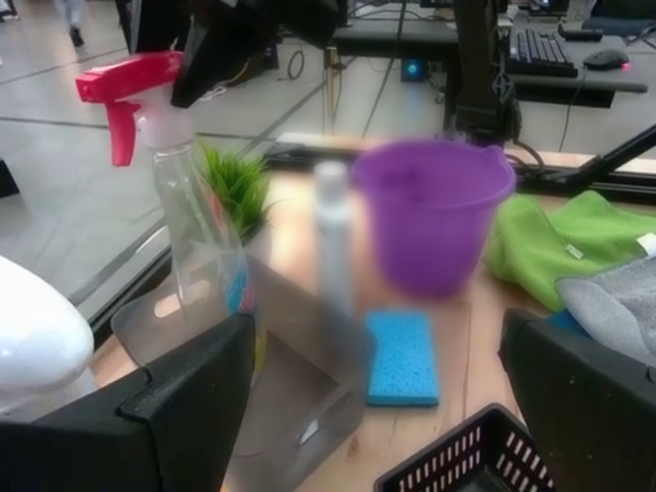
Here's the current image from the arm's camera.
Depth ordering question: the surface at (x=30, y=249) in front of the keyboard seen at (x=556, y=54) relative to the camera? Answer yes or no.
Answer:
no
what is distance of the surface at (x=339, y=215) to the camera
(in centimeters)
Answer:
around 35.5 centimetres
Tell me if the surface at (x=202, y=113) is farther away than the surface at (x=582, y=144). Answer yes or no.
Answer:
yes
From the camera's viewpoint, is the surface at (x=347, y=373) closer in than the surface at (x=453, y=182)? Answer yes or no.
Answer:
yes
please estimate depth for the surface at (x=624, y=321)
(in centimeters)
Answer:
around 38.3 centimetres
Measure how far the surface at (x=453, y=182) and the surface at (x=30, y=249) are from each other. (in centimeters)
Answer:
around 228.5 centimetres
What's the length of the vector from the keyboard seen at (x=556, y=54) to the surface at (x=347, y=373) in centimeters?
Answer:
around 105.8 centimetres
